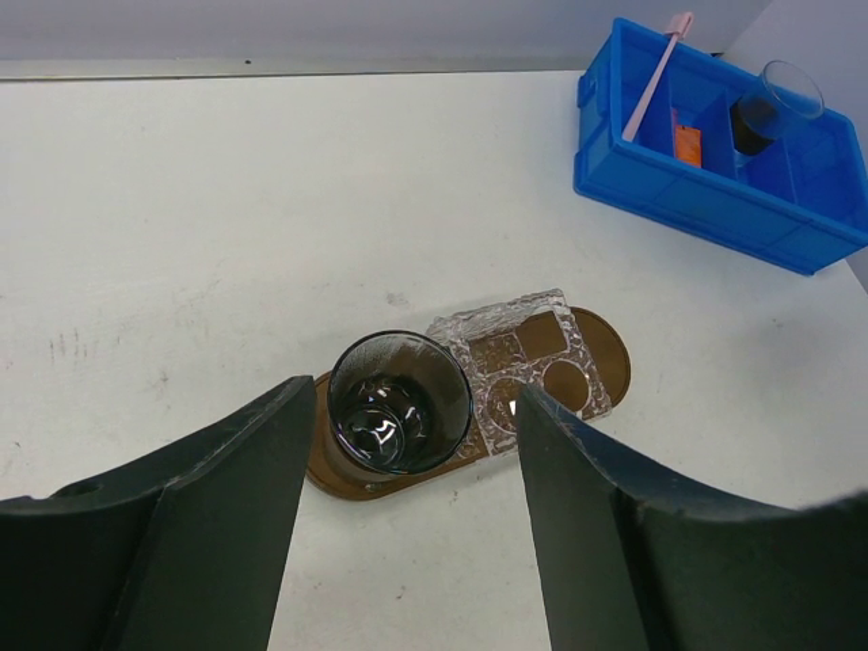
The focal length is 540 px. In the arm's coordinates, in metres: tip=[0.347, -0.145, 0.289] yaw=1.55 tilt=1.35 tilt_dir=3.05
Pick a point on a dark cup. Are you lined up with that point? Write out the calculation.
Dark cup: pixel (399, 392)
Going straight down, the gripper lands at: (311, 511)
Offset right in the image ~ 0.041 m
Offset up in the image ~ 0.066 m
Image right, in the arm's axes = (cos(yaw), sin(yaw)) = (cos(1.55), sin(1.55)) = (0.021, 1.000)
Image up, in the arm's axes = (-sin(yaw), cos(yaw)) = (-1.000, 0.021)
Move = offset right * image right + offset up * image up = 0.041 * (0.021, 1.000) + 0.066 * (-1.000, 0.021) = (-0.065, 0.042) m
Goal = tip + move = (0.347, -0.145) + (-0.065, 0.042) = (0.282, -0.103) m
Distance to move = sqrt((-0.065)**2 + 0.042**2) = 0.077 m
Lined up (within 0.02 m)? 0.077 >= 0.02, so no
